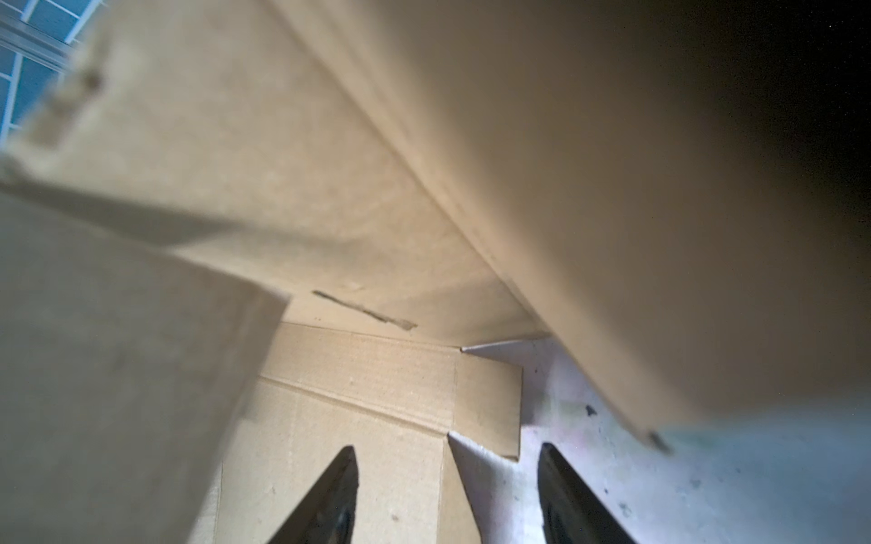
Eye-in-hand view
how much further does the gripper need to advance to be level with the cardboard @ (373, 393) 2.7 in along the approach axis.
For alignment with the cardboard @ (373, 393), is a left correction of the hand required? Yep.
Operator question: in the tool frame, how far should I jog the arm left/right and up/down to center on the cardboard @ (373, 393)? Move 1.5 in to the left and 1.7 in down.
